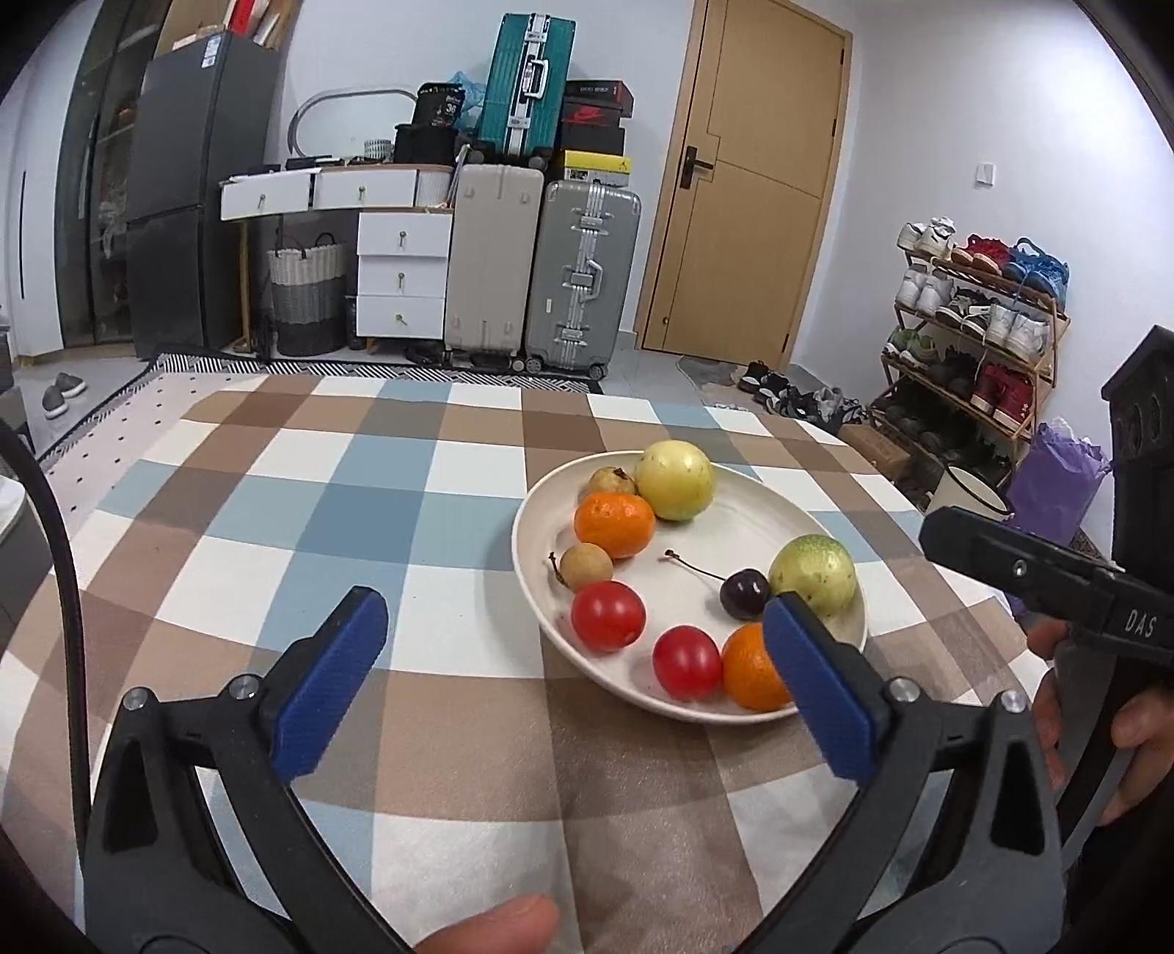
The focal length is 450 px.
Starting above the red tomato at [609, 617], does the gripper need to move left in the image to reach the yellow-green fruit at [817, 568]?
no
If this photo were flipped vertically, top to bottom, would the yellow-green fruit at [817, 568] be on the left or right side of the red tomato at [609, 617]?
right
